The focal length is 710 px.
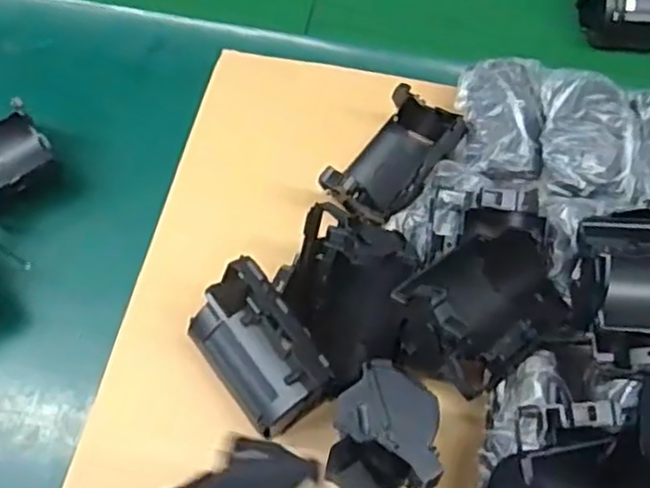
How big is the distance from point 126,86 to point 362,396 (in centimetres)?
24.8

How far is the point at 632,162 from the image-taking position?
0.346m

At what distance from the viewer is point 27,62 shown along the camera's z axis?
0.434 meters

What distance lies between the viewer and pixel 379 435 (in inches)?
10.73

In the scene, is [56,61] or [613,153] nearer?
[613,153]

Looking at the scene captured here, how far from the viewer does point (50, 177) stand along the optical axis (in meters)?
0.398

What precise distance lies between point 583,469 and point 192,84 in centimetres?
29.2

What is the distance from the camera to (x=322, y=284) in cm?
33.7

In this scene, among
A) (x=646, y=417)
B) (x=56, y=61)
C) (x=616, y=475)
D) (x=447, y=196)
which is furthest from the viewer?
(x=56, y=61)

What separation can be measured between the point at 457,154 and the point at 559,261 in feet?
0.252

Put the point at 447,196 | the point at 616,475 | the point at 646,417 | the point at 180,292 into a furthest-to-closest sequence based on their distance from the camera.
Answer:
the point at 180,292
the point at 447,196
the point at 616,475
the point at 646,417

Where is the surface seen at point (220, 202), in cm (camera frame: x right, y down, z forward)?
(-5.9, -2.4, 40.5)

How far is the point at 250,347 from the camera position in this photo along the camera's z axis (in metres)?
0.317

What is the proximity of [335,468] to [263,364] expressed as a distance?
0.061 meters

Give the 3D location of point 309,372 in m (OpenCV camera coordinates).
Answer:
(-0.006, 0.054, 0.308)

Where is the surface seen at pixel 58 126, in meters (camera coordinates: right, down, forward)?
(-0.153, -0.068, 0.412)

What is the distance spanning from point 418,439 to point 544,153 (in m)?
0.163

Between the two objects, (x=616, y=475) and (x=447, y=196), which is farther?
(x=447, y=196)

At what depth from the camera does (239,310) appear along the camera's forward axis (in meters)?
0.324

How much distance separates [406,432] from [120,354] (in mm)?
159

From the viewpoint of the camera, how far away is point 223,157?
0.412 m

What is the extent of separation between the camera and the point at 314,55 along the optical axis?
0.442m

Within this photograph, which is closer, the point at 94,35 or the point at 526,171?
the point at 526,171
